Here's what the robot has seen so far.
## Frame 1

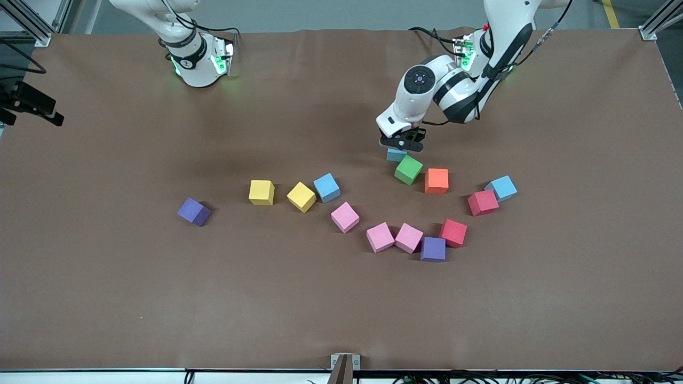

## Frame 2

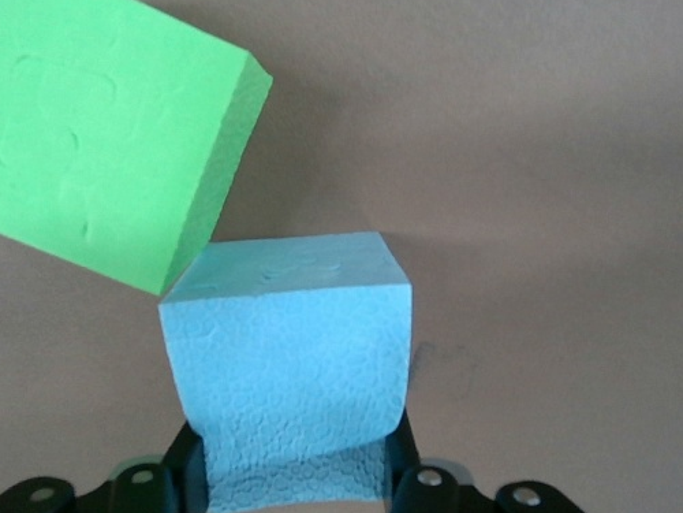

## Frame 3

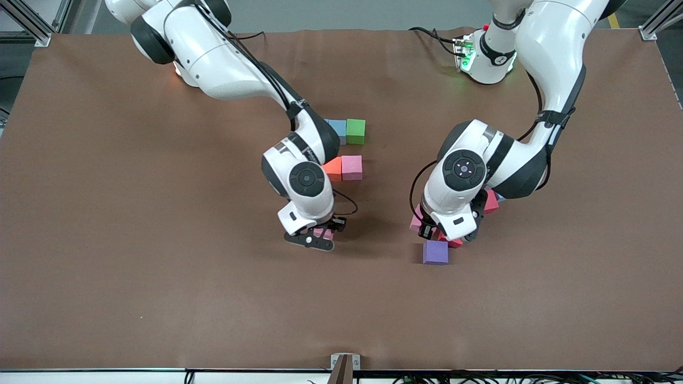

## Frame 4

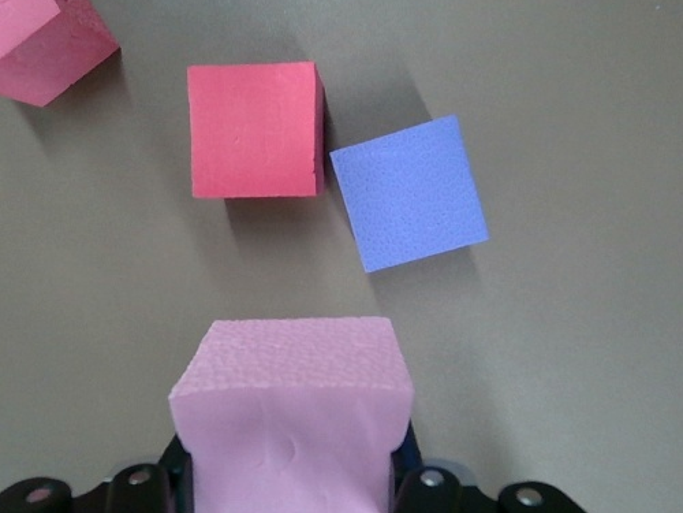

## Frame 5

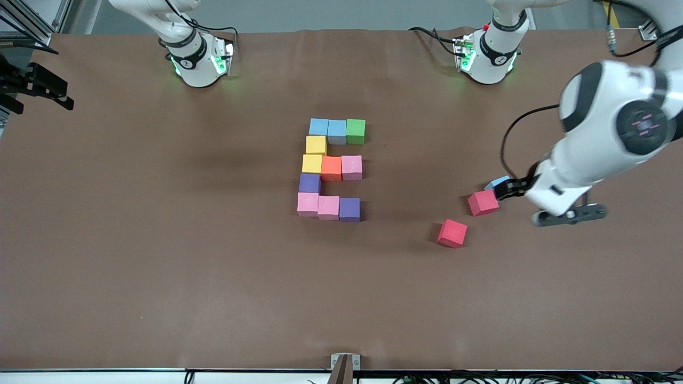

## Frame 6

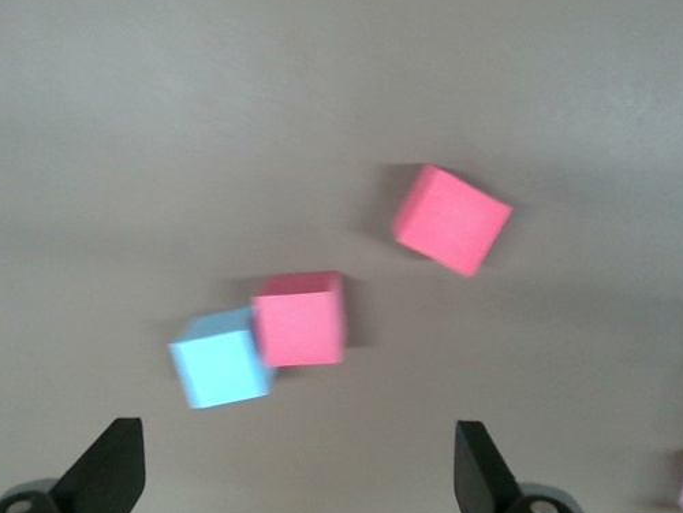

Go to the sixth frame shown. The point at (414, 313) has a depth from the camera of 0.474 meters.
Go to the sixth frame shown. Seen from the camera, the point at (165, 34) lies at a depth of 0.424 meters.
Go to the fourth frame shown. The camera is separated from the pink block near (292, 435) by 0.127 meters.
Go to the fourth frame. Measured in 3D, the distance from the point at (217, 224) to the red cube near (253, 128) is 0.085 meters.
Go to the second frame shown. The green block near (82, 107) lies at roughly 0.112 meters from the camera.
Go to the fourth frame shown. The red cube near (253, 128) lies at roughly 0.246 meters from the camera.
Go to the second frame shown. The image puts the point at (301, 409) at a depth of 0.135 meters.
